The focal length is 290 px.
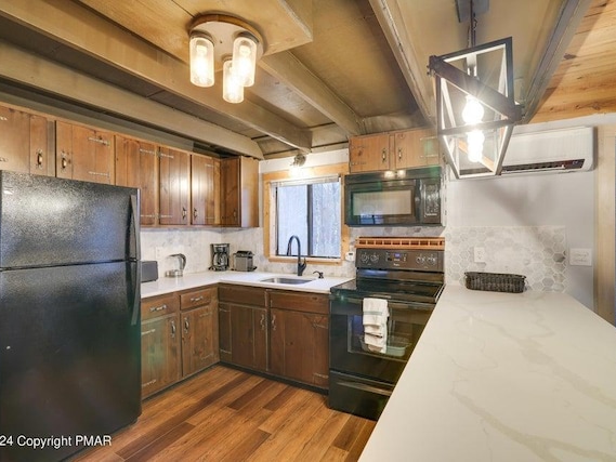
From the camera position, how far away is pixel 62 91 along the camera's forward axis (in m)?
1.99

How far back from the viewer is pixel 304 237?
3319 millimetres

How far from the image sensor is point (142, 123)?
2.83 m

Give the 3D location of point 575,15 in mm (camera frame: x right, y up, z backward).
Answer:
(999, 803, -1048)

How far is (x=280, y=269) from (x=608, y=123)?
3050 mm

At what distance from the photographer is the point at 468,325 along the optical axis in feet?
4.40

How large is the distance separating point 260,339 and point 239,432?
80cm

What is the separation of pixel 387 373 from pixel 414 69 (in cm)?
199

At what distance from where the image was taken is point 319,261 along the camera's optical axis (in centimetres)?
314

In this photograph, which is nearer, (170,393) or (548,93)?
(548,93)

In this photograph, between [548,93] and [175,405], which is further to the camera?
[175,405]

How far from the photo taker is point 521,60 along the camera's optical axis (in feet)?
5.63

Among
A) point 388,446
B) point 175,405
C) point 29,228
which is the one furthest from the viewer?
point 175,405

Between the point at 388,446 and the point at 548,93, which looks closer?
the point at 388,446

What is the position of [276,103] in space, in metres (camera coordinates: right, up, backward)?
(-0.26, 1.07, -2.47)

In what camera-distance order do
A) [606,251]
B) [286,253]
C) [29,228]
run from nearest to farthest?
[29,228]
[606,251]
[286,253]

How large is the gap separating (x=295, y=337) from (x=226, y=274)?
1199 mm

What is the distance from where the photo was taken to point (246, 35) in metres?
1.23

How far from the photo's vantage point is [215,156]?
3551mm

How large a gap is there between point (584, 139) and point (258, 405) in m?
3.08

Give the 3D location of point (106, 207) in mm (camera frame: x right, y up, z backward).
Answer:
(-1287, 152, -1940)

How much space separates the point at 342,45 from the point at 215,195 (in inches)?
86.2

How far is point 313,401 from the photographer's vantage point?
2404mm
